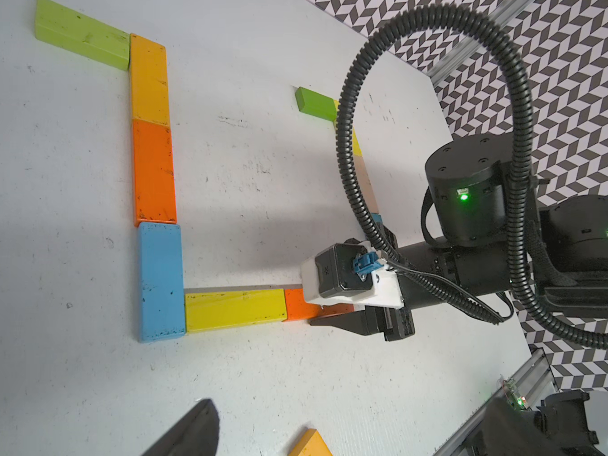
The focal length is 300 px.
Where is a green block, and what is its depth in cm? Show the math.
Pixel: (65, 28)
Edges: (74, 52), (89, 17)
Apparent size = √((89 - 74)² + (52 - 17)²) = 38 px
Actual size ≈ 3.2 cm
Distance = focal length × actual size / apparent size = 300 × 3.2 / 38 = 25.3 cm
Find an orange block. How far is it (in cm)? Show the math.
Pixel: (152, 137)
Edges: (150, 122), (156, 222)
Apparent size = √((156 - 150)² + (222 - 122)²) = 100 px
Actual size ≈ 8.7 cm
Distance = focal length × actual size / apparent size = 300 × 8.7 / 100 = 26.1 cm
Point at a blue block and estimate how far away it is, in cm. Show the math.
Pixel: (161, 263)
Edges: (161, 224), (163, 339)
Apparent size = √((163 - 161)² + (339 - 224)²) = 115 px
Actual size ≈ 8.4 cm
Distance = focal length × actual size / apparent size = 300 × 8.4 / 115 = 21.9 cm
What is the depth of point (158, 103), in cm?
27.9
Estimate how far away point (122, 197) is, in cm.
24.7
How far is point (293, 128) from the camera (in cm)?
40.8
